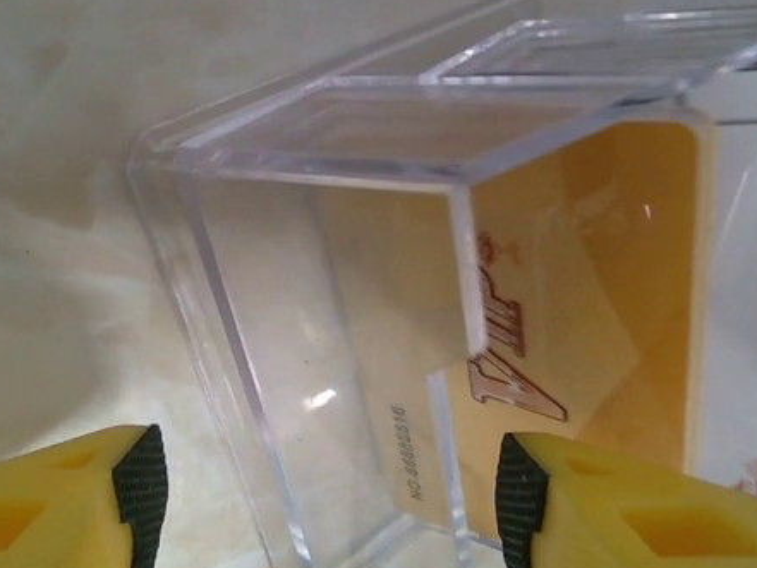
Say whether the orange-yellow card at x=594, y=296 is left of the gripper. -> no
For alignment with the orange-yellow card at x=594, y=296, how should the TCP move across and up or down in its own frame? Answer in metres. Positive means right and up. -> [0.035, 0.022]
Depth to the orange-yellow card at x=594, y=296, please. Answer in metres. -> 0.091
